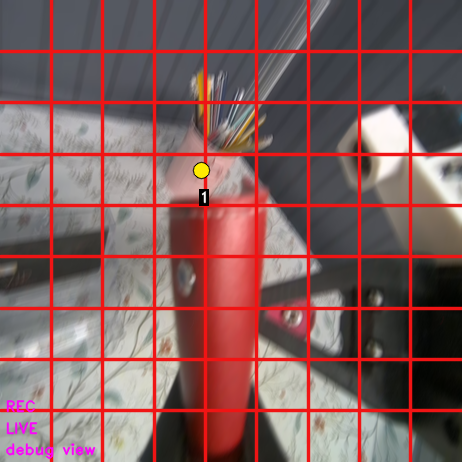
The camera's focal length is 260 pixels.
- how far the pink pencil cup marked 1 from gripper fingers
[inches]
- The pink pencil cup marked 1 is 13.6 inches away.
